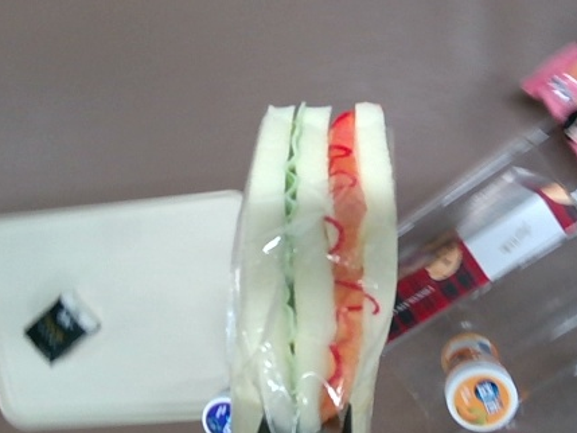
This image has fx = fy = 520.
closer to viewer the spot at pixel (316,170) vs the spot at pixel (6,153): the spot at pixel (316,170)
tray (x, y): (124,315)
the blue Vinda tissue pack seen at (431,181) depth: can't see any blue Vinda tissue pack
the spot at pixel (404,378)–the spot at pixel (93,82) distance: 48 cm
